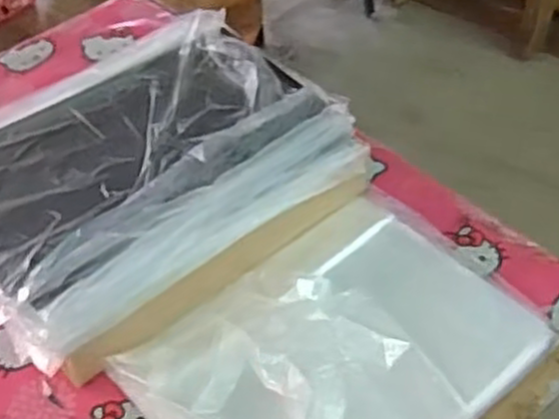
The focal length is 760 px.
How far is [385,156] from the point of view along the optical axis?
924 millimetres

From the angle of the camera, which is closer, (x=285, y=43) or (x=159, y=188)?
(x=159, y=188)

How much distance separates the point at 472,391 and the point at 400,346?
76 millimetres

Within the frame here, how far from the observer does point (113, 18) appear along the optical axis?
1.18m

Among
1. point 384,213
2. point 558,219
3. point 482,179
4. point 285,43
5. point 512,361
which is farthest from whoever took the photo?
point 285,43

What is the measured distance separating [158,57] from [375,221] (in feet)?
1.10

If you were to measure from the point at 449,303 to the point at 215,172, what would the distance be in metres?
0.27

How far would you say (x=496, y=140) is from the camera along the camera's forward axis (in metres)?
1.83

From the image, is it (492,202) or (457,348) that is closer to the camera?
(457,348)

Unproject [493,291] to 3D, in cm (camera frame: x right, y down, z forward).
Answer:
(21.6, 8.3, 76.7)

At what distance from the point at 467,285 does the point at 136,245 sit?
0.33 metres

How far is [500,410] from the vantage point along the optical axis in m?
0.68

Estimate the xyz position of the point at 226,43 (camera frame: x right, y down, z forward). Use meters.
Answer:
(-0.062, -0.194, 0.892)

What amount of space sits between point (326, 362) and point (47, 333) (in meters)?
0.26

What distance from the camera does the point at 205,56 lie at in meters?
0.90

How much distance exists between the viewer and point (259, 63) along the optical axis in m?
0.86

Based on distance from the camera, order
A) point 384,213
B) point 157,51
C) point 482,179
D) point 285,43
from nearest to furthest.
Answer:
1. point 384,213
2. point 157,51
3. point 482,179
4. point 285,43

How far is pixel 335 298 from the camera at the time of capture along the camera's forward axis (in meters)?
0.77

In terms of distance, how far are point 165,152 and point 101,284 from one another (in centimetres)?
17.9

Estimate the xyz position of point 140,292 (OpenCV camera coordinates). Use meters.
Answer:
(-0.128, 0.077, 0.706)

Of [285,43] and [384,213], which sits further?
[285,43]

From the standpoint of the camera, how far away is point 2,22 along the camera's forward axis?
1.84 m

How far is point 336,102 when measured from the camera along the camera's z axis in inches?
31.90
